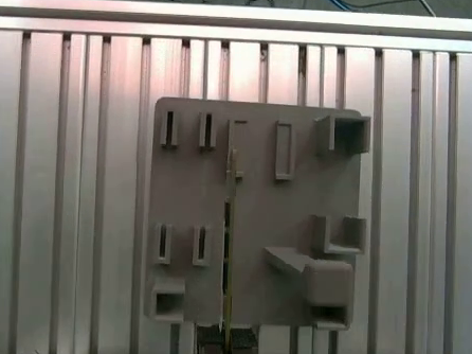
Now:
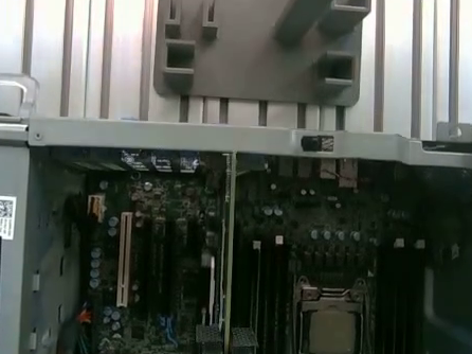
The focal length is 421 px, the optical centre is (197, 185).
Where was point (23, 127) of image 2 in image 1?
out of view
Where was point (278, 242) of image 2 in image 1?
out of view
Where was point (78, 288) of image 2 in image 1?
out of view
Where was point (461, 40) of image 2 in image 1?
[458, 254]
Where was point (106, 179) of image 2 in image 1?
out of view
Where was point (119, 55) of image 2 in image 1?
[108, 279]
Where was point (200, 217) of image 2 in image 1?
out of view
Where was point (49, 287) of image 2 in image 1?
out of view
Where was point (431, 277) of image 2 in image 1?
out of view
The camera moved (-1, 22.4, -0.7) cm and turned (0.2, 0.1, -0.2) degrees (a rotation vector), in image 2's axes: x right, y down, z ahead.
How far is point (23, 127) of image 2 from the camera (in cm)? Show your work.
In image 1: out of view, so can't triangulate
Depth ~ 24.9 cm
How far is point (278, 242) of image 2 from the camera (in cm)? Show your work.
In image 1: out of view, so can't triangulate
Depth ~ 38.3 cm
